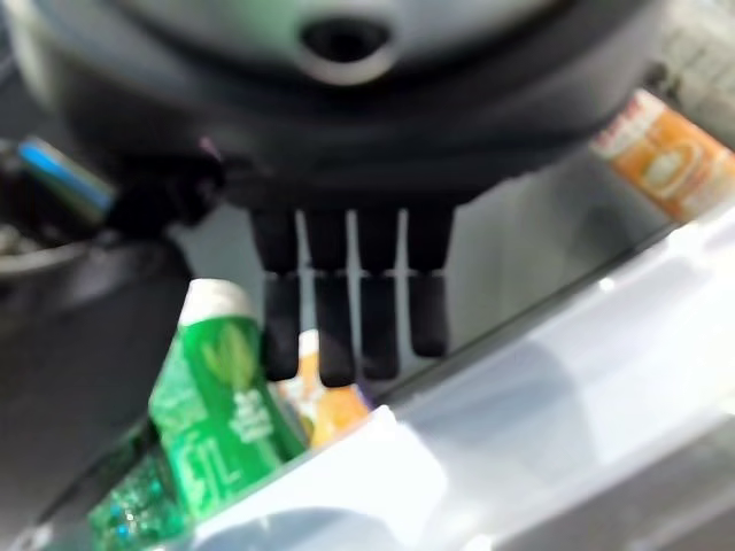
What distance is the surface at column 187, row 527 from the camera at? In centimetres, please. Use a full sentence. The depth of the surface at column 187, row 527 is 9.8 cm.
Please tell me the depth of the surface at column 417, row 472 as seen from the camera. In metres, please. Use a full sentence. The surface at column 417, row 472 has a depth from the camera of 0.090 m.
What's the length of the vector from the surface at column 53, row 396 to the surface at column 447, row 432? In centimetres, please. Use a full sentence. The direct distance between the surface at column 53, row 396 and the surface at column 447, row 432 works out to 8.4 cm.
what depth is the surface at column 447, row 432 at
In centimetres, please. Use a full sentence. From where the picture was taken, the surface at column 447, row 432 is about 9.2 cm away.
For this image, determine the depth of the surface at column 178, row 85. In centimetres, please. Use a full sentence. The camera is separated from the surface at column 178, row 85 by 4.6 cm.
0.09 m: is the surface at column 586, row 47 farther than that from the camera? nope
